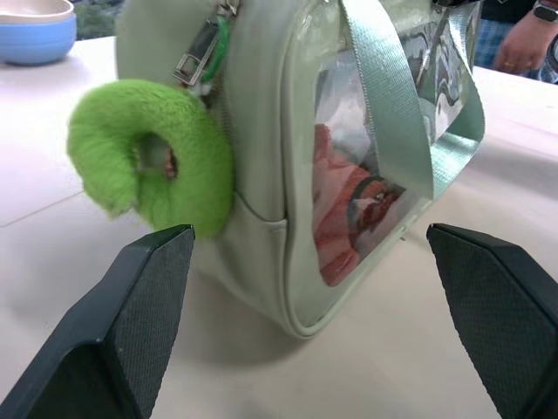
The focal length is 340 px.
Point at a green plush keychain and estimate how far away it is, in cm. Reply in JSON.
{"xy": [148, 150], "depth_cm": 12.4}
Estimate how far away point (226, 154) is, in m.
0.117
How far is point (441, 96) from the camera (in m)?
0.198
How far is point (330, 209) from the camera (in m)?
0.154
